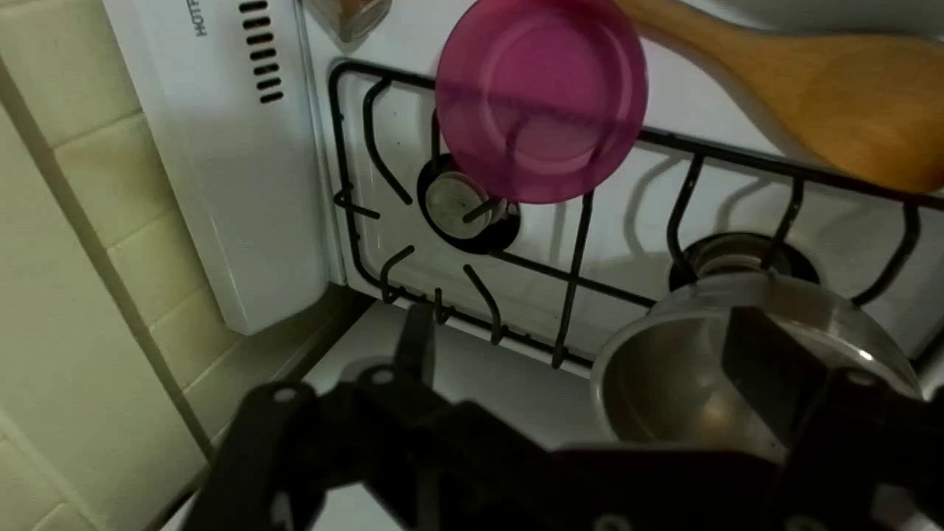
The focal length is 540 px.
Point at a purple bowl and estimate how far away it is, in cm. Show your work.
Pixel: (546, 104)
Endpoints: (435, 102), (647, 102)
Apparent span = 647 - 435 = 212 px
Physical span ≈ 14.3 cm
Distance = focal length · physical span / apparent span = 540 · 14.3 / 212 = 36.4 cm
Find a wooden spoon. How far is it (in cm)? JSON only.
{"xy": [811, 81], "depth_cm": 27.2}
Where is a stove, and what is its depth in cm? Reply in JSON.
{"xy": [582, 318], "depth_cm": 45.7}
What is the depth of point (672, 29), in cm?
28.7
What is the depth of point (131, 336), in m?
0.454
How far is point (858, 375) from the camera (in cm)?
11.7
